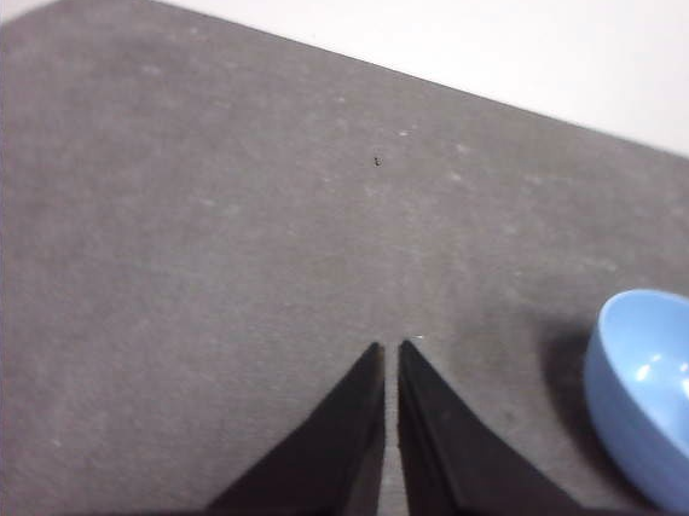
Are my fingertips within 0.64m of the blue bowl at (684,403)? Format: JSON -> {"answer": true}
